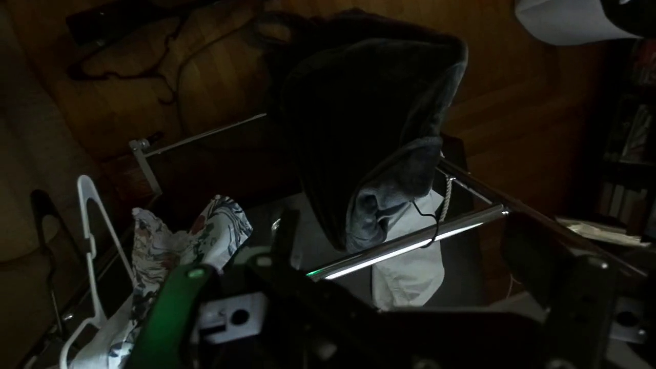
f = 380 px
Question: What's the distance to the spot at pixel [557, 49] from the camera position (feet)? Digits only.
Answer: 4.5

Question: camera to the spot at pixel [459, 163] distance pls
Use feet. Digits only.
Answer: 3.1

Question: which of the spot at pixel [157, 170] and the spot at pixel [606, 188] does the camera see from farther away
Answer: spot at pixel [606, 188]

Question: I'd like to know which is nearer the camera: the spot at pixel [289, 274] or the spot at pixel [155, 109].
Answer: spot at pixel [289, 274]

Question: How far apart are the spot at pixel [583, 54] and the spot at pixel [289, 274] in real space, point to point (feet)? Digits only.
Answer: 5.5

Question: Give me the range from the camera to the spot at pixel [583, 54]. Use feet. Digits only.
Answer: 4.6

Question: Between the spot at pixel [606, 188] and the spot at pixel [155, 109], how far is it (feet)? Digits only.
Answer: 5.6

